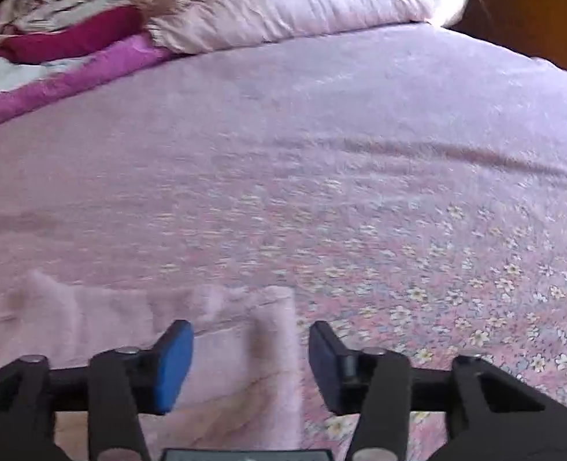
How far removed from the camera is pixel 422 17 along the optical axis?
1093mm

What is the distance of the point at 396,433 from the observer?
6.4cm

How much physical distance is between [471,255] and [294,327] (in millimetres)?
126

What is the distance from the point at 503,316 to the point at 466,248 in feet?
0.211

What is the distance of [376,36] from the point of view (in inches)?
37.79

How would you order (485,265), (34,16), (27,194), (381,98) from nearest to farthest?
(485,265) < (27,194) < (381,98) < (34,16)

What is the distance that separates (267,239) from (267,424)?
0.149m

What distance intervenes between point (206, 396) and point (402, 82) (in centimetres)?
56.2

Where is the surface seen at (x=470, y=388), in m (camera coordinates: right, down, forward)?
(0.038, 0.031, 0.076)

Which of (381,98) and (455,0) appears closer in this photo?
(381,98)

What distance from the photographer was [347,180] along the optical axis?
1.193 ft

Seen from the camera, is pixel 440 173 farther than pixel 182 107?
No

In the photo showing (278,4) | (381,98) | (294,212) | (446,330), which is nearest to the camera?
(446,330)

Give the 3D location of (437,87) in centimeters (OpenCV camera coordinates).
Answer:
(22.7, -20.7, 57.8)

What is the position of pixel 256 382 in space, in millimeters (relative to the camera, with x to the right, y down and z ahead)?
(-12, 74, 201)

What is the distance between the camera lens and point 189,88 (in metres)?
0.737

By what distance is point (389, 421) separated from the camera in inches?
2.64

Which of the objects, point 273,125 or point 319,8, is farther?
point 319,8

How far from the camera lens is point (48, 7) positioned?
1.336 metres

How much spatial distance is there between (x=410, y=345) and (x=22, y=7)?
6.263 ft

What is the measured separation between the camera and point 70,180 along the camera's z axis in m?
0.454

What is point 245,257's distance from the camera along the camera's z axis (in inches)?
11.35

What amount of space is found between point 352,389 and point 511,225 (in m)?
0.247
